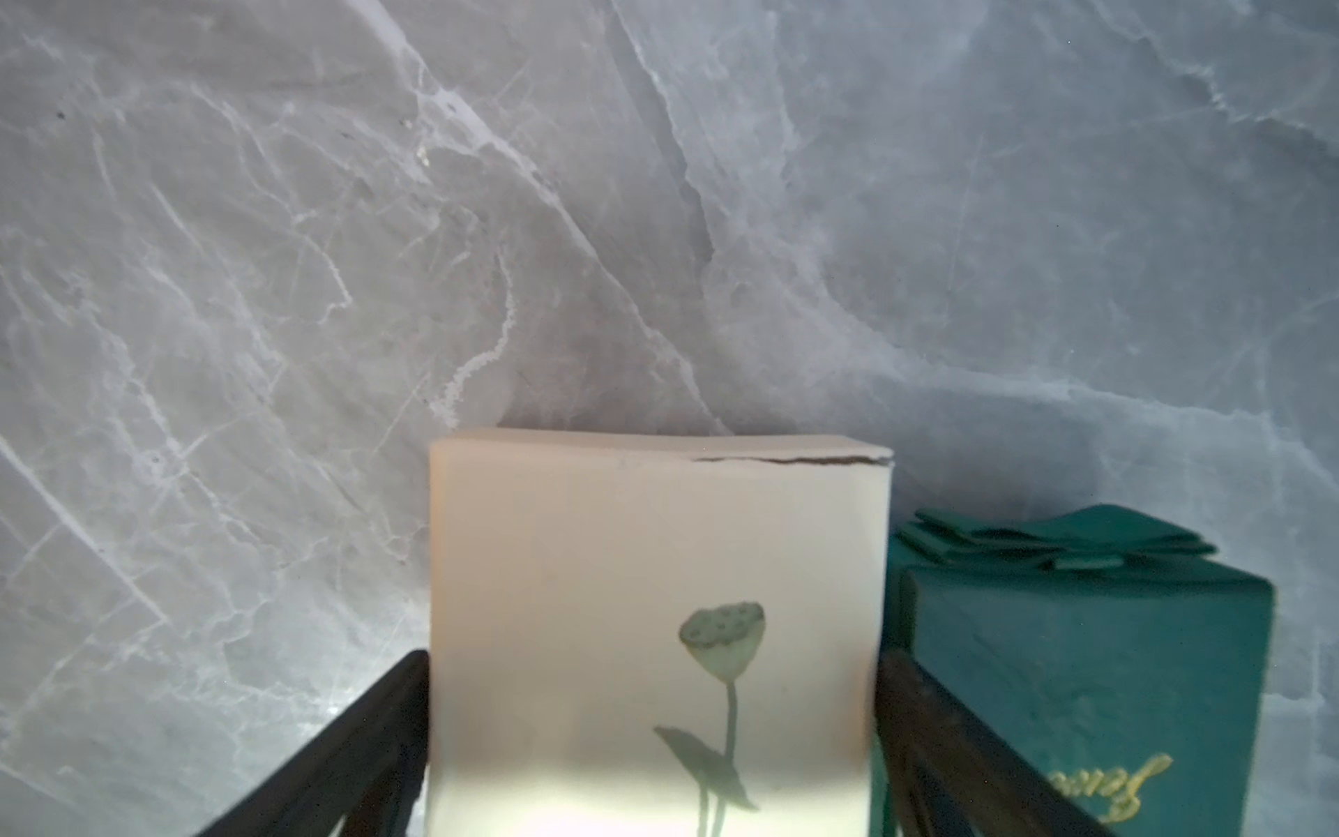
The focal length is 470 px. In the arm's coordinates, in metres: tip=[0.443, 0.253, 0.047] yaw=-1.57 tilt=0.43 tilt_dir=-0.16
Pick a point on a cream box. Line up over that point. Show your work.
Cream box: pixel (652, 543)
Going straight down, the gripper lands at: (658, 676)
Gap right in the image ~ -0.002 m
Gap up in the image ~ 0.028 m
Image right, in the arm's axes = (cos(yaw), sin(yaw)) = (cos(-1.57), sin(-1.57)) = (0.001, -1.000)
Image up, in the arm's axes = (-sin(yaw), cos(yaw)) = (1.000, 0.001)
Move = gap right * image right + gap up * image up = -0.002 * (0.001, -1.000) + 0.028 * (1.000, 0.001) = (0.028, 0.002) m
Target = tip + move = (0.443, 0.253) + (0.028, 0.002) = (0.471, 0.255) m
Distance to move = sqrt(0.028**2 + 0.002**2) = 0.028 m
Lined up before moving (within 0.02 m)? 0.028 >= 0.02, so no
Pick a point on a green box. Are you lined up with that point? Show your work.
Green box: pixel (1086, 652)
Going straight down, the gripper lands at: (658, 676)
Gap right in the image ~ 0.089 m
Gap up in the image ~ 0.005 m
Image right, in the arm's axes = (cos(yaw), sin(yaw)) = (cos(-1.57), sin(-1.57)) = (0.001, -1.000)
Image up, in the arm's axes = (-sin(yaw), cos(yaw)) = (1.000, 0.001)
Move = gap right * image right + gap up * image up = 0.089 * (0.001, -1.000) + 0.005 * (1.000, 0.001) = (0.005, -0.089) m
Target = tip + move = (0.443, 0.253) + (0.005, -0.089) = (0.448, 0.164) m
Distance to move = sqrt(0.005**2 + (-0.089)**2) = 0.089 m
Lined up (within 0.02 m)? 0.089 >= 0.02, so no
